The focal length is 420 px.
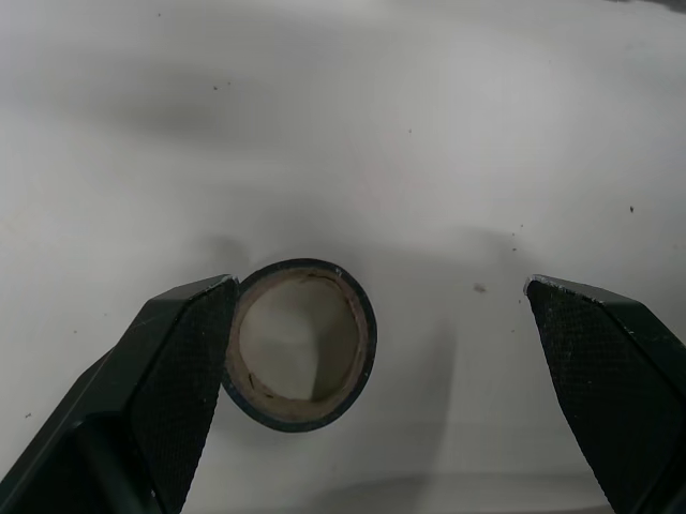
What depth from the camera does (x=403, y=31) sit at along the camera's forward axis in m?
0.128

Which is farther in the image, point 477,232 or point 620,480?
point 477,232

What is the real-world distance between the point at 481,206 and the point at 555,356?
0.161ft

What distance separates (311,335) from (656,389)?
2.89 inches

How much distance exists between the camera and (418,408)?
0.111 metres

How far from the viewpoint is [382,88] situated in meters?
0.125

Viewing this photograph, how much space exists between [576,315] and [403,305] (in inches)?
1.75

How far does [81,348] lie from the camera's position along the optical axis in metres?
0.108

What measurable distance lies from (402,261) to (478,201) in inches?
1.16

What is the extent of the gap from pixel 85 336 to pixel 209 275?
3.5cm

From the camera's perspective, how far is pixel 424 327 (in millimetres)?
115

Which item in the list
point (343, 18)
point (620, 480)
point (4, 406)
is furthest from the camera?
point (343, 18)

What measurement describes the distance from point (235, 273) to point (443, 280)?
0.188ft

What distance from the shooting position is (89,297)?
0.110 m

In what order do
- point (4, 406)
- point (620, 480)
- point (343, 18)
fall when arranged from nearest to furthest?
point (620, 480) < point (4, 406) < point (343, 18)

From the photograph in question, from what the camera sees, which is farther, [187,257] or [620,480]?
[187,257]

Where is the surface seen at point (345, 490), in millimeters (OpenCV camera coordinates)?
(1, 60, 106)

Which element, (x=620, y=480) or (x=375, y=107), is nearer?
(x=620, y=480)

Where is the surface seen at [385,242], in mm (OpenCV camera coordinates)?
(12, -4, 118)

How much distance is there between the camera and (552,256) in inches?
4.79

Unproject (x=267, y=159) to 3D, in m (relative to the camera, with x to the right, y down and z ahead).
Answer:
(-0.022, -0.027, 0.119)

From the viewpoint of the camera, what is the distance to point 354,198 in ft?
0.391

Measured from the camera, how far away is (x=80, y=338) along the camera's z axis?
10.8 centimetres
